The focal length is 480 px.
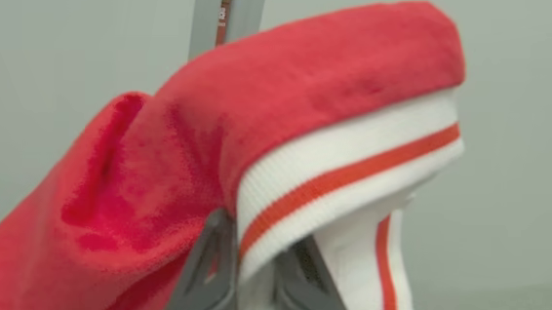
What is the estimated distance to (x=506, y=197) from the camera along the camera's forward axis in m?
0.923

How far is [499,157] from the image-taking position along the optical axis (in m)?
0.865

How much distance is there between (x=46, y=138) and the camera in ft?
1.623

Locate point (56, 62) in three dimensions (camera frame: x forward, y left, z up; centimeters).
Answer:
(47.7, 22.3, 9.4)

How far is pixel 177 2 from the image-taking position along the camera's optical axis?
20.29 inches

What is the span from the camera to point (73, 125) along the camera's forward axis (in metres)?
0.506

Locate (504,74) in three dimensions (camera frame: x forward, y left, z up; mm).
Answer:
(788, -360, 125)

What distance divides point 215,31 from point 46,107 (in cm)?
20.1

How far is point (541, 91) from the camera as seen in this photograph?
846 mm

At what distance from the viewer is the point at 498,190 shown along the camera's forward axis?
0.902 m

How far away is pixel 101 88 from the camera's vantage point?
50.7cm

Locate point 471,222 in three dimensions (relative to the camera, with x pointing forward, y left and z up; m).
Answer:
(0.900, -0.363, -0.127)

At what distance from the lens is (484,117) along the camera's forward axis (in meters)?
0.806
